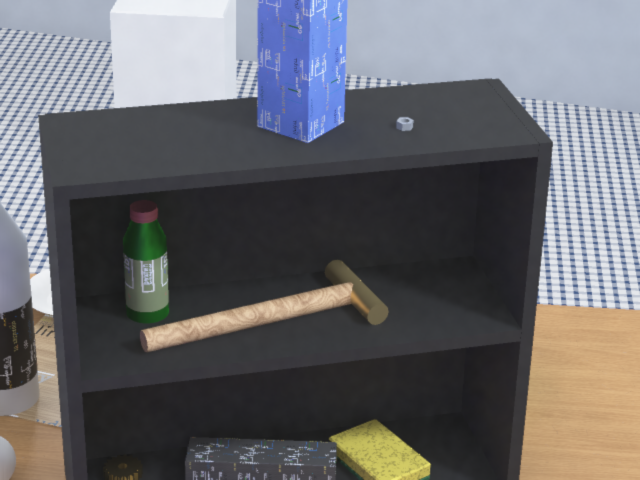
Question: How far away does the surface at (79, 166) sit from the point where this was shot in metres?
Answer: 1.60 metres.

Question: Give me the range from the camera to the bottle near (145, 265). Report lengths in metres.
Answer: 1.74 metres.

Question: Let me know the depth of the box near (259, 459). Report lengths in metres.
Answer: 1.87 metres.

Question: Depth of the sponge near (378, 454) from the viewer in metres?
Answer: 1.91 metres.

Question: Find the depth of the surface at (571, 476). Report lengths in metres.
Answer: 1.95 metres.

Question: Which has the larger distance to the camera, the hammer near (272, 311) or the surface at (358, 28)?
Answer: The surface at (358, 28).

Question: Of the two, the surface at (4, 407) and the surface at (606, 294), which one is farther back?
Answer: The surface at (606, 294).

